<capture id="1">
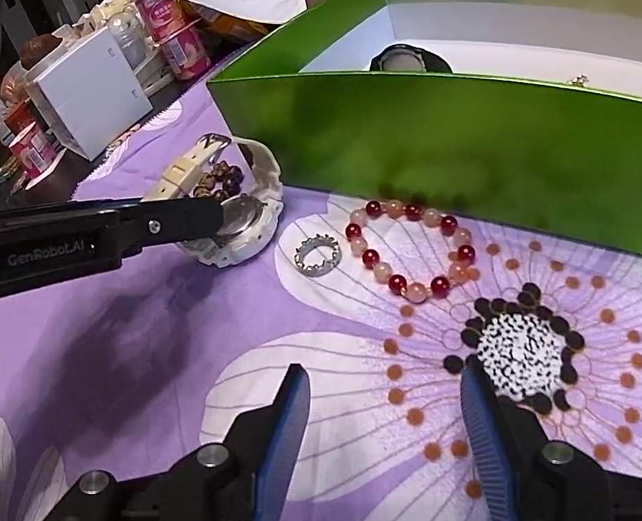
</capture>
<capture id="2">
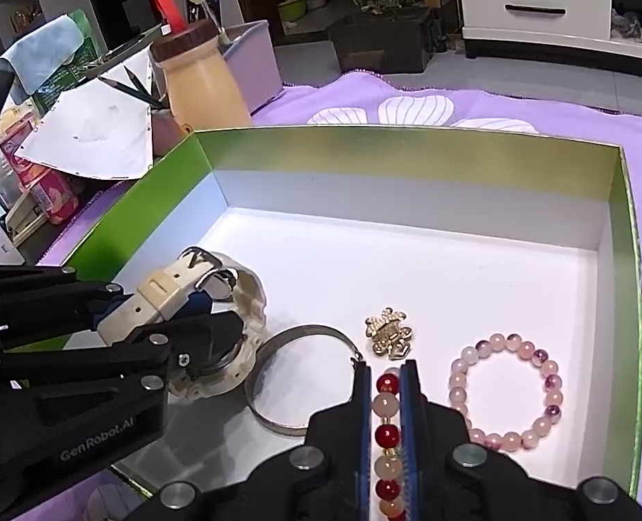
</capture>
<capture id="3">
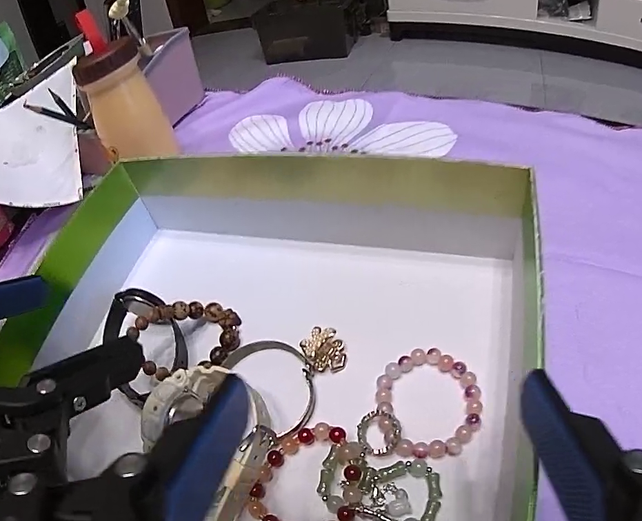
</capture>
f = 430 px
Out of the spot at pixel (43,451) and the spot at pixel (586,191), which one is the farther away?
The spot at pixel (586,191)
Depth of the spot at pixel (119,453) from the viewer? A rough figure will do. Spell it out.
Twenty-one centimetres
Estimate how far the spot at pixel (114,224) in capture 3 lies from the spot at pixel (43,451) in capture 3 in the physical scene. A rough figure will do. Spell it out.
Twenty-three centimetres
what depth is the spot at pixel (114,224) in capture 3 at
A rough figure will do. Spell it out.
Twenty-nine centimetres
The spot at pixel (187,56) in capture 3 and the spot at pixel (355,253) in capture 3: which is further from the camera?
The spot at pixel (187,56) in capture 3
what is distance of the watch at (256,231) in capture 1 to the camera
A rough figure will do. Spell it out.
Twenty-one centimetres
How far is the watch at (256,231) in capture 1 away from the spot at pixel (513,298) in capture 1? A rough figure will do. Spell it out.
Twelve centimetres
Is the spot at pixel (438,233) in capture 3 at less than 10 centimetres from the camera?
No
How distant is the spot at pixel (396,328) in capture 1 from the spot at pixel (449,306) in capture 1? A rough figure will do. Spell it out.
Two centimetres
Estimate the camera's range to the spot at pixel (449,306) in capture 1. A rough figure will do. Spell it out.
Sixteen centimetres
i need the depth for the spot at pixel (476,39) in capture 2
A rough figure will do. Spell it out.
One hundred forty-eight centimetres
